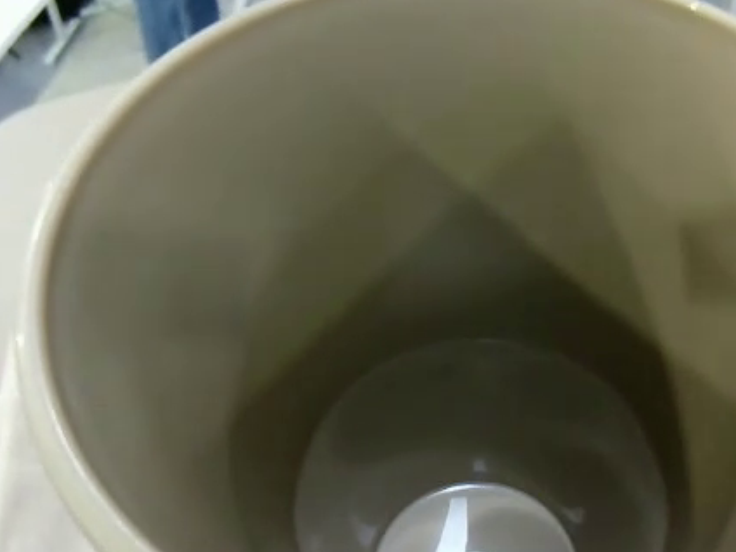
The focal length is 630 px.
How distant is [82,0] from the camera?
3074 mm

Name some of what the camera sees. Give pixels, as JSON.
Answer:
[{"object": "tumbler", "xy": [476, 391]}]

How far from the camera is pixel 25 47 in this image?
9.412 ft

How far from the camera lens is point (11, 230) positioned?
362mm

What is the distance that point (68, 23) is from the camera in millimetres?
2950

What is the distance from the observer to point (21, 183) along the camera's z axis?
0.40 meters

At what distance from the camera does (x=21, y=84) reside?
252.9 cm

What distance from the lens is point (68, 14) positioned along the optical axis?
118.75 inches
